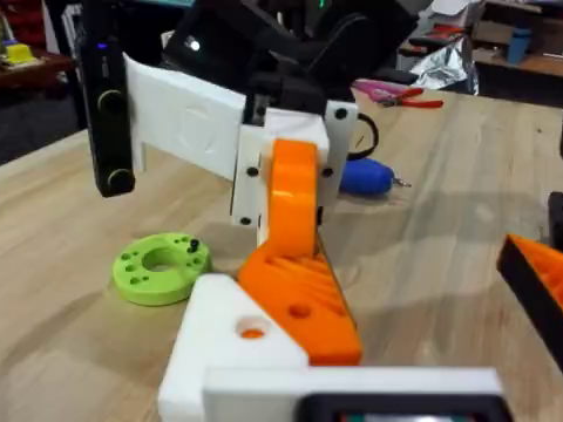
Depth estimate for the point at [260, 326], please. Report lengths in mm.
About 148mm.
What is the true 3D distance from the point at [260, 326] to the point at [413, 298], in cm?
About 27.9cm.
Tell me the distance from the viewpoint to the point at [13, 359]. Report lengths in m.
About 0.341m.
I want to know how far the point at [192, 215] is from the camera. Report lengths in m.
About 0.508m.
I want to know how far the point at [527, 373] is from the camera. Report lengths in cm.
About 32.3cm.
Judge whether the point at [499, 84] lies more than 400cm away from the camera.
No.
